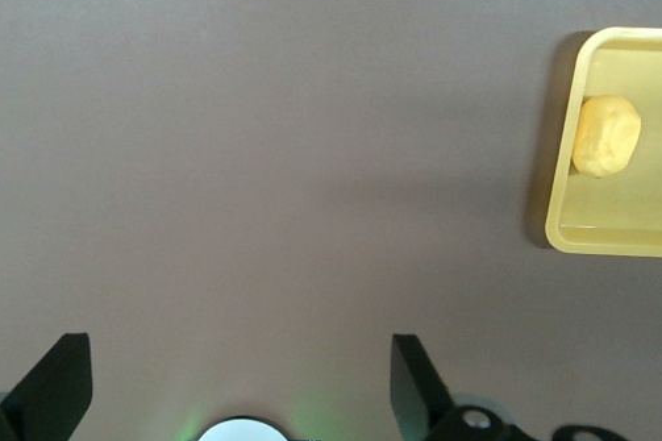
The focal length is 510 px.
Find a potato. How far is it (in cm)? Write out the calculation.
Pixel: (607, 133)
Endpoints: (597, 176), (616, 97)
Apparent size = sqrt((616 - 597)^2 + (176 - 97)^2) = 81 px
Actual size ≈ 9.1 cm
Depth = focal length * actual size / apparent size = 510 * 9.1 / 81 = 57.3 cm
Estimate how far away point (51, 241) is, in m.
0.672
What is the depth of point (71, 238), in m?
0.669
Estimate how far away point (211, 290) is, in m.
0.677
